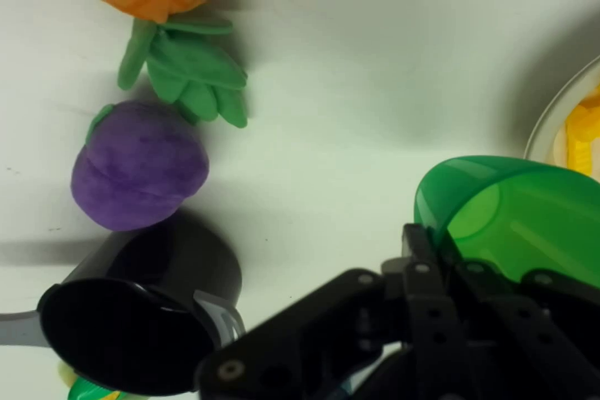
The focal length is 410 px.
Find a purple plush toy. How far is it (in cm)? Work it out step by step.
Location: (140, 170)
Opposite edges: (89, 216), (180, 117)
Apparent size = sqrt((180 - 89)^2 + (216 - 117)^2) = 134 px
Real size: about 7.9 cm
Depth = focal length * real size / apparent size = 410 * 7.9 / 134 = 24.2 cm
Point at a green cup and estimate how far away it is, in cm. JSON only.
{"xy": [528, 215], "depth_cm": 20.0}
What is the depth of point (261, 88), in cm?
26.1
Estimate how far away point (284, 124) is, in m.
0.274
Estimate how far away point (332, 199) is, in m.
0.309
